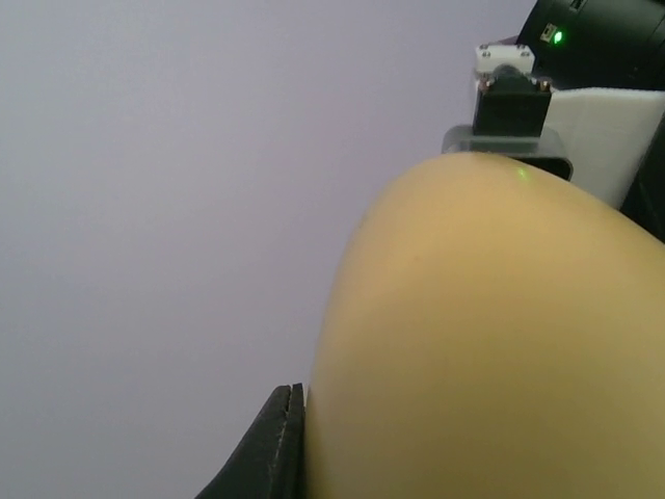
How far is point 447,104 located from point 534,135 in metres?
0.399

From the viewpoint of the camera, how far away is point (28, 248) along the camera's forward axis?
1.226 ft

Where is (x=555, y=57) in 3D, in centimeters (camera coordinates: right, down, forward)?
(10.0, -8.6, 20.4)

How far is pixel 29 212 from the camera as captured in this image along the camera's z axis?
0.372 meters

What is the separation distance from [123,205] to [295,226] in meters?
0.166

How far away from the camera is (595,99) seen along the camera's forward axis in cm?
13.9

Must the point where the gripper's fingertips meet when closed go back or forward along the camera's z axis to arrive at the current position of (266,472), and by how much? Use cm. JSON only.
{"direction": "back", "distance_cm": 3.6}

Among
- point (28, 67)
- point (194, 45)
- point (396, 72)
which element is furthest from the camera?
point (396, 72)

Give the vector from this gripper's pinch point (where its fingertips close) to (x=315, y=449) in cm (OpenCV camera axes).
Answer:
(-0.1, -0.1, -2.2)

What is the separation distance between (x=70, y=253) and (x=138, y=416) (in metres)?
0.165

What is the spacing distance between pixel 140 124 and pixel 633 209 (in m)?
0.388

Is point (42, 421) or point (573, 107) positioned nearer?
point (573, 107)

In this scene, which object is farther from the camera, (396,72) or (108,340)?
(396,72)

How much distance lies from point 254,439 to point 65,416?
41.8 centimetres

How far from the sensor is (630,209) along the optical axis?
13.8 centimetres

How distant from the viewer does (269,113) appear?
0.446m

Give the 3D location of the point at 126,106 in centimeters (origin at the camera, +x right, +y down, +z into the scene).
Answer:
(-18.6, -12.8, 39.6)

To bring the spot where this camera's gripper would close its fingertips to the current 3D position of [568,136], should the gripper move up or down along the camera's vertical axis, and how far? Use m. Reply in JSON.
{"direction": "up", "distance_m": 0.070}

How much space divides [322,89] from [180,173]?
0.554 feet

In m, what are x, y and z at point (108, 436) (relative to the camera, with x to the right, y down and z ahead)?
(-0.209, 0.174, 0.410)

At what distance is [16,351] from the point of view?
0.375m

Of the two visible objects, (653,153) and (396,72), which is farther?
(396,72)

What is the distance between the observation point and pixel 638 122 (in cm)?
13.4

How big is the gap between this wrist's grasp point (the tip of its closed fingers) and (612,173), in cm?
11.3

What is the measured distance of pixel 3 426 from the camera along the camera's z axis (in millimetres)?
376

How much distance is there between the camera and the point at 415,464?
0.207 feet

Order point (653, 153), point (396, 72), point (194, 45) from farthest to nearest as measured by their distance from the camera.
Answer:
point (396, 72) → point (194, 45) → point (653, 153)
